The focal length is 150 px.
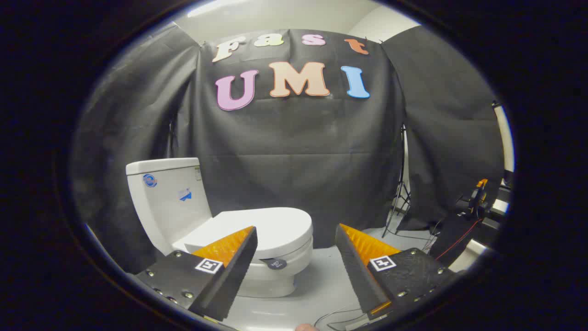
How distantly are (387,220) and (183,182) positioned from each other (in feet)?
4.433

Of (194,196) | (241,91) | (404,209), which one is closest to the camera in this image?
(194,196)

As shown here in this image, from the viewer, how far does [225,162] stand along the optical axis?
86.0cm

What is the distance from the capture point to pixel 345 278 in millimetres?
545

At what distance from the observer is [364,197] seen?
87.4cm

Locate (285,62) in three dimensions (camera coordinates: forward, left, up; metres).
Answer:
(0.757, 0.088, 0.841)

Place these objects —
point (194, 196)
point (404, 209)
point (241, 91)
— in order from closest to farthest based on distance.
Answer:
point (194, 196)
point (241, 91)
point (404, 209)

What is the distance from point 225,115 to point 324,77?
0.701 meters

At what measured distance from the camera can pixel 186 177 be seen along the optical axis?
0.491 m

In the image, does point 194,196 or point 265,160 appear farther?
point 265,160

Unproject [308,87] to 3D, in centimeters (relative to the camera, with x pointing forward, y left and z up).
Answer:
(78.7, -5.8, 58.7)

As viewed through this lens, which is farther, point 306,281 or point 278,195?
point 278,195

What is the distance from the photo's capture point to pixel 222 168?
2.839ft

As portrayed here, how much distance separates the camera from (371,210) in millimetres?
898

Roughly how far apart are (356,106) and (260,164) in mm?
716

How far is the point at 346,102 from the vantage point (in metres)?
0.813

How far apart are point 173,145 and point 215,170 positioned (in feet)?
1.170

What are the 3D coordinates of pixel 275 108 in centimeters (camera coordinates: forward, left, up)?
(82.4, 13.9, 43.4)

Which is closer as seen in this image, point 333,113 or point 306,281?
point 306,281

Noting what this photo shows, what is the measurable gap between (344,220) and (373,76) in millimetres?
1186

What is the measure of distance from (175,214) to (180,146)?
0.571 metres

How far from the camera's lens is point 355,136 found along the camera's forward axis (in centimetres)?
81.9

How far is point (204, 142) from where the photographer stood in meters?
0.839
